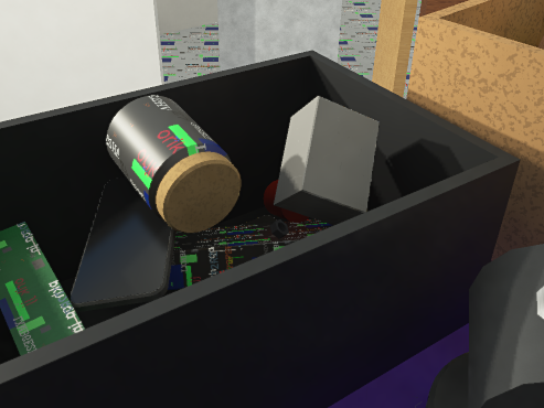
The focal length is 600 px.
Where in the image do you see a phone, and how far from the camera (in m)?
[124,253], 0.444 m

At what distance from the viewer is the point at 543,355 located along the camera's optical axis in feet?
1.065

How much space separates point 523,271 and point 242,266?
18.7cm

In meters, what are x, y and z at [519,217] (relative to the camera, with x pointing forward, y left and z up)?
(0.556, -0.233, -0.013)

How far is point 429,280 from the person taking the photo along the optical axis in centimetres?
45.4

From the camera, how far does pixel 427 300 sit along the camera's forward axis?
0.469 metres

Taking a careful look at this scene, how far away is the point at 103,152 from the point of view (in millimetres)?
529

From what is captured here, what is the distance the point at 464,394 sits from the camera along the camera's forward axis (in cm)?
43.1

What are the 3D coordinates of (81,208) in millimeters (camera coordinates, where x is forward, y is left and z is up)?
(544, 172, -5)

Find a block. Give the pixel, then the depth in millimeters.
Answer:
(328, 162), 474 millimeters

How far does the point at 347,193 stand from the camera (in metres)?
0.475

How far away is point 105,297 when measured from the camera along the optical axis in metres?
0.413

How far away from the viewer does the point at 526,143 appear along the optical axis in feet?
1.710

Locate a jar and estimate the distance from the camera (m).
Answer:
(173, 163), 0.421 m
